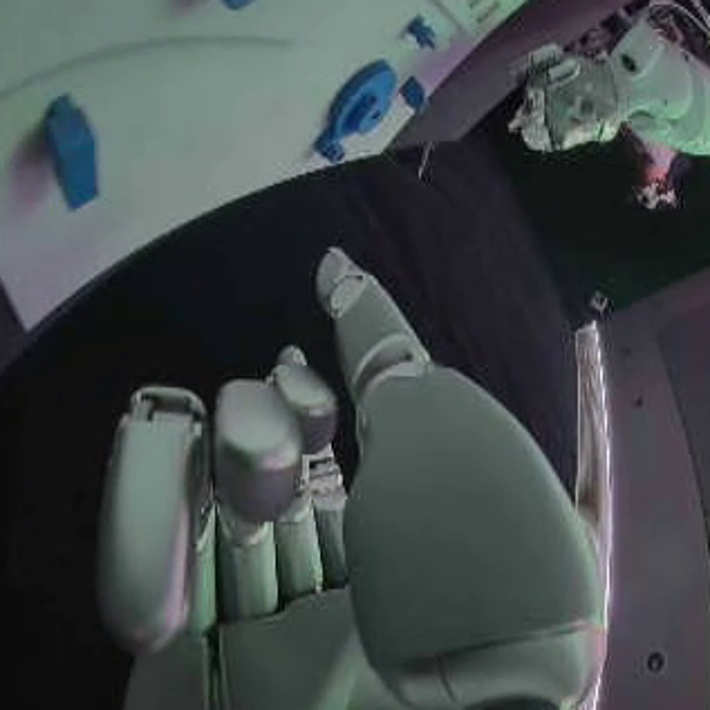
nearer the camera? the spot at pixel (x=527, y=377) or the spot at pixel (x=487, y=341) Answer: The spot at pixel (x=487, y=341)
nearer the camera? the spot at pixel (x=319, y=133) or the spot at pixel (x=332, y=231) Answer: The spot at pixel (x=319, y=133)
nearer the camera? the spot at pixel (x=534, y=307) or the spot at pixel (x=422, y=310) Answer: The spot at pixel (x=422, y=310)
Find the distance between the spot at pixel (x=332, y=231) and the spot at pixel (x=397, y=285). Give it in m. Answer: 0.221 m
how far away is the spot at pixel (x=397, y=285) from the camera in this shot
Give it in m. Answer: 0.841 m
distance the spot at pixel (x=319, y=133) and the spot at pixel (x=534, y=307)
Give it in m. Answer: 1.796 m
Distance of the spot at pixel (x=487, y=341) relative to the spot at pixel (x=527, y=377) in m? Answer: 0.358 m
